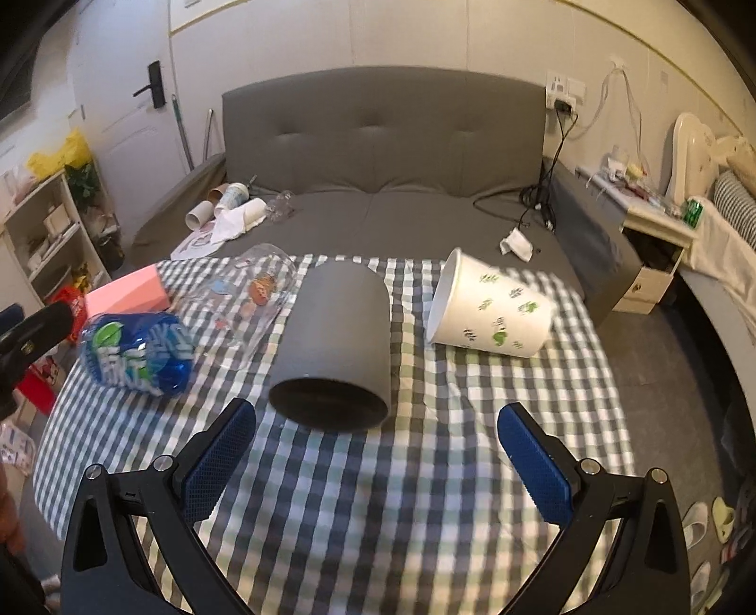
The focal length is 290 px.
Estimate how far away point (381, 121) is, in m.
0.788
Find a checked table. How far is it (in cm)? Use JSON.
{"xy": [378, 497], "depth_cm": 15.3}
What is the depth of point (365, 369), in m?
0.148
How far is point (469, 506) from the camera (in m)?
0.142
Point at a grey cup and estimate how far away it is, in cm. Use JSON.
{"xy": [338, 341], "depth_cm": 15.2}
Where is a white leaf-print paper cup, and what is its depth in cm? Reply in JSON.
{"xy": [492, 310], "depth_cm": 18.2}
